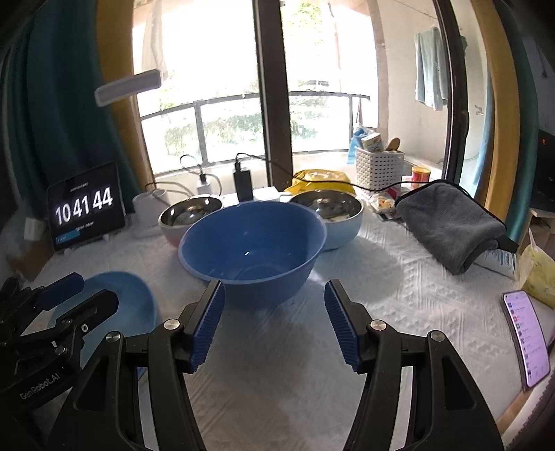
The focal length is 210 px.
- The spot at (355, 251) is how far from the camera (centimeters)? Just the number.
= 31.7
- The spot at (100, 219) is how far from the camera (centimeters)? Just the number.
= 39.1
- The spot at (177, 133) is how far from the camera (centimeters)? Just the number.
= 172.4
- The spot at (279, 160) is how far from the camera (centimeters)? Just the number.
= 58.4
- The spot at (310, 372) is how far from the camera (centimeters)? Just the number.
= 16.7
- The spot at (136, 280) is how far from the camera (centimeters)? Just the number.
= 23.3
